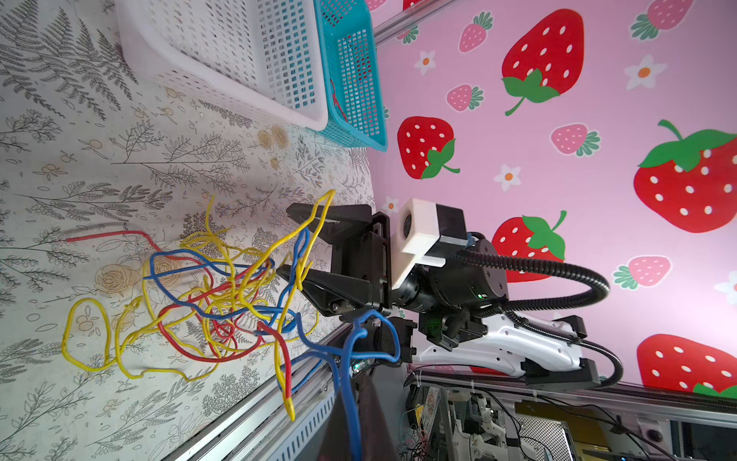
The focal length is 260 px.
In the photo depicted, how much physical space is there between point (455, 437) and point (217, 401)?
128.7 cm

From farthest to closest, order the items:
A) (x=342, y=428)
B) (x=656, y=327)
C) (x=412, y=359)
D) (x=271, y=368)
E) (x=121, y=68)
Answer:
(x=656, y=327) → (x=412, y=359) → (x=271, y=368) → (x=121, y=68) → (x=342, y=428)

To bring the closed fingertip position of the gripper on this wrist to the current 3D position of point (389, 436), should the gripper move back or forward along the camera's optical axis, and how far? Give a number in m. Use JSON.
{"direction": "back", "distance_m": 0.029}

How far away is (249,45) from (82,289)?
39.8 cm

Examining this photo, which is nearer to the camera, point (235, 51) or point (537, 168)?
point (235, 51)

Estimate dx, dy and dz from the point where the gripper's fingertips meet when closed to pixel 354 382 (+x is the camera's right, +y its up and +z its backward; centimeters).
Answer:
(-0.6, -24.7, -49.3)

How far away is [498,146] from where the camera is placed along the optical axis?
2.240 feet

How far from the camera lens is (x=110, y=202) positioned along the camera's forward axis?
253 mm

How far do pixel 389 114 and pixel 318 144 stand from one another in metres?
0.356

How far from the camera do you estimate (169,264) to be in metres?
0.291

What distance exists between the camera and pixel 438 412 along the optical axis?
114.3 cm

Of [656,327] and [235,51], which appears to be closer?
[235,51]

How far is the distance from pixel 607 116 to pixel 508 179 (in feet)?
0.715

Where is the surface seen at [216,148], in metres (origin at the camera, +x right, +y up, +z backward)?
(-0.196, 0.121, -0.358)

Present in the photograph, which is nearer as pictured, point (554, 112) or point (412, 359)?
point (412, 359)

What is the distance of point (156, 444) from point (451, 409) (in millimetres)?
1287

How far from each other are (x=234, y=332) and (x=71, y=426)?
15.7cm

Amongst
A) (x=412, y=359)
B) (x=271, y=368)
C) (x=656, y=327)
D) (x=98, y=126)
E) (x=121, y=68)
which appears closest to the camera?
(x=98, y=126)

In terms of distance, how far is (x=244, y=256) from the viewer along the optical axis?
375mm

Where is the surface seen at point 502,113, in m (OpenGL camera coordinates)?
(0.377, 0.312, -0.670)

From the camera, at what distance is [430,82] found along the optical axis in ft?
2.449

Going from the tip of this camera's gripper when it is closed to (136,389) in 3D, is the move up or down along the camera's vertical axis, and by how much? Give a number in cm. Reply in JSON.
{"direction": "down", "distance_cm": 8.4}

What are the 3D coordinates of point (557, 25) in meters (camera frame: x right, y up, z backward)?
(0.465, 0.473, -0.602)

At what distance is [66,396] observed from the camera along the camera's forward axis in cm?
21.3

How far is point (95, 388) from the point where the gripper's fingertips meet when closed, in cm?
27.8

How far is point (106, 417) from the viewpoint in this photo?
0.765 feet

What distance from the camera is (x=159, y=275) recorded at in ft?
0.920
